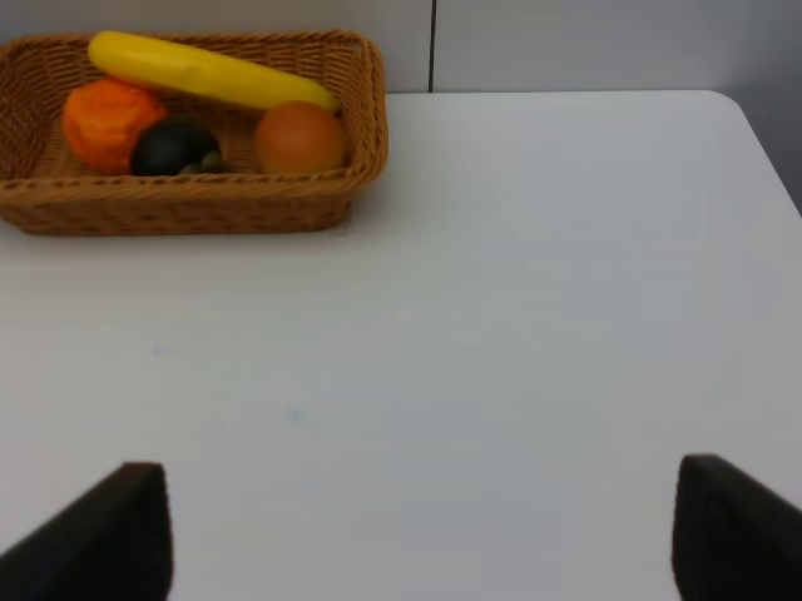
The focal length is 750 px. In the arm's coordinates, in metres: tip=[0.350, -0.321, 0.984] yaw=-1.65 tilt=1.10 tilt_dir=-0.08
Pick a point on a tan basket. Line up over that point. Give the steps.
Tan basket: pixel (189, 207)
Spot straight below the gripper: below the picture
Gap right in the picture ~ -0.142 m
Gap up in the picture ~ 0.321 m
Picture right, in the arm's axes = (cos(yaw), sin(yaw)) = (cos(-1.65), sin(-1.65)) = (-0.079, -0.997)
Picture up, in the arm's axes = (-sin(yaw), cos(yaw)) = (0.997, -0.079)
Move = gap right * picture right + gap up * picture up = -0.142 * (-0.079, -0.997) + 0.321 * (0.997, -0.079) = (0.331, 0.116) m
Goal = tip + move = (0.350, -0.321) + (0.331, 0.116) = (0.681, -0.205) m
Distance to move = sqrt(0.331**2 + 0.116**2) = 0.351 m
Lined up before the move (within 0.02 m)? 0.351 >= 0.02, so no
